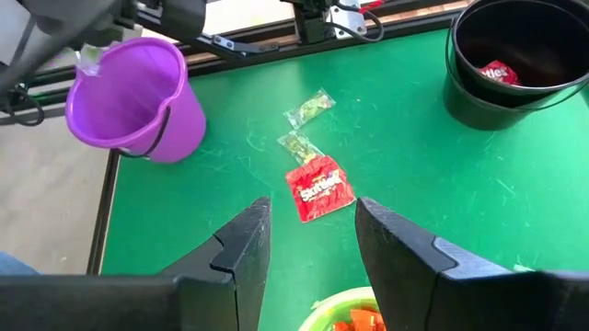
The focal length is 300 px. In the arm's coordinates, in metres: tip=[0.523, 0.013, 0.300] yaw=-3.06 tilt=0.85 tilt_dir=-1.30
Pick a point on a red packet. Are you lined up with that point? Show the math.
Red packet: pixel (320, 188)
Spot straight below the gripper: (354, 287)
Gap right in the image ~ -0.033 m
Gap up in the image ~ 0.126 m
Image right, in the arm's axes = (cos(yaw), sin(yaw)) = (cos(-3.06), sin(-3.06)) = (-0.997, -0.082)
Image up, in the arm's axes = (-sin(yaw), cos(yaw)) = (0.082, -0.997)
Move = gap right * image right + gap up * image up = -0.033 * (-0.997, -0.082) + 0.126 * (0.082, -0.997) = (0.043, -0.123) m
Goal = tip + move = (0.523, 0.013) + (0.043, -0.123) = (0.566, -0.110) m
Distance to move = sqrt(0.043**2 + (-0.123)**2) = 0.130 m
Lined up (within 0.02 m)? 0.130 >= 0.02, so no
